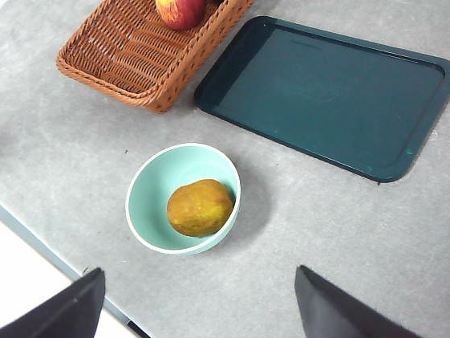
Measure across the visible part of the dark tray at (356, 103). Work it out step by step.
Actual span: about 26.8 cm
Edge pixels: (227, 47), (431, 128)
Span in pixels = sqrt((431 - 227)^2 + (128 - 47)^2) = 219 px
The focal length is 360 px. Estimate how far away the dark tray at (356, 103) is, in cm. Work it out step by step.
Distance = focal length * actual span / span in pixels = 360 * 26.8 / 219 = 44.1 cm
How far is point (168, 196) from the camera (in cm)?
42.0
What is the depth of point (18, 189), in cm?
50.1
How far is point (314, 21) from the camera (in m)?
0.478
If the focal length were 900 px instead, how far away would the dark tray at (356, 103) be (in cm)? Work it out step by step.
Distance = focal length * actual span / span in pixels = 900 * 26.8 / 219 = 110.1 cm
